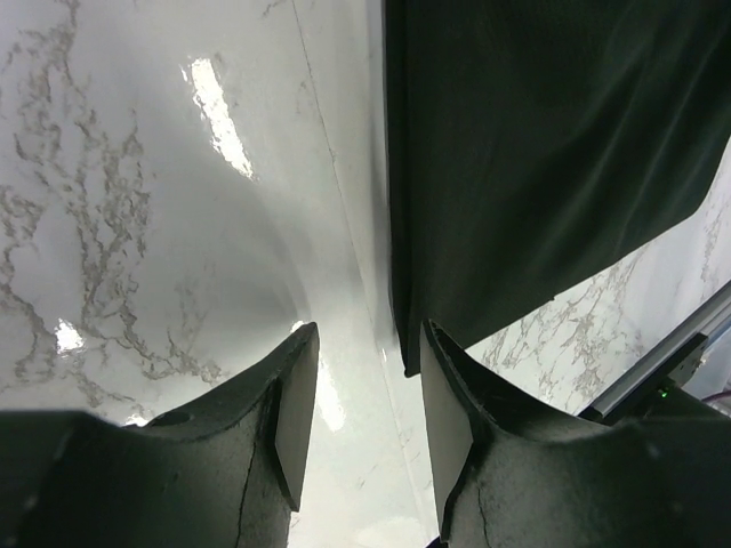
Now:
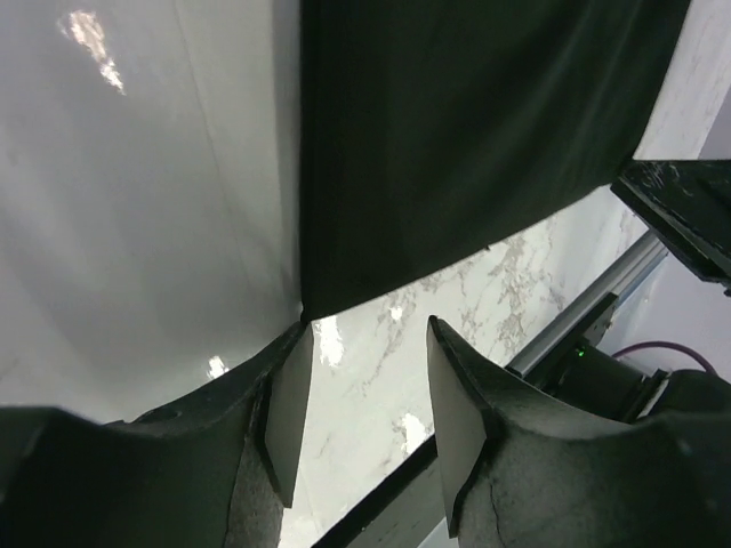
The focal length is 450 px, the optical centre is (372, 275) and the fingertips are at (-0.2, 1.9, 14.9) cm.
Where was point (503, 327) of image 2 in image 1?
[578, 380]
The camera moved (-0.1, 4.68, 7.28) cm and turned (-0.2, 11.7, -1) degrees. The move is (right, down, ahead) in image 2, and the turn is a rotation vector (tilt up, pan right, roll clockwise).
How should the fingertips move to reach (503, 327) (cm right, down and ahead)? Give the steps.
Match in image 1: (578, 380)
Lens distortion: small
With the camera's turn undone = (578, 380) rotated by (0.2, -11.7, 1) degrees = (473, 374)
Disparity in y = 374 - 327 = 47 px
Pixels from centre = 374 - 275 = 99 px
Depth = (focal length × move down - pixels from centre × move ahead) / disparity = (450 × 4.68 - 99 × 7.28) / 47 = (2106 - 720.72) / 47 = 1385.28 / 47 = 29.5 cm
Right of the camera = (x - centre x) × depth / focal length = (503 - 372) × 29.5 / 450 = 8.6 cm
Down from the camera = (y - centre y) × depth / focal length = (327 - 275) × 29.5 / 450 = 3.4 cm
Offset = (right, down, depth) - fingertips = (8.6, 3.4, 29.5) - (-0.2, 1.9, 14.9) = (8.8, 1.5, 14.6) cm
Is that point where the fingertips would close? no
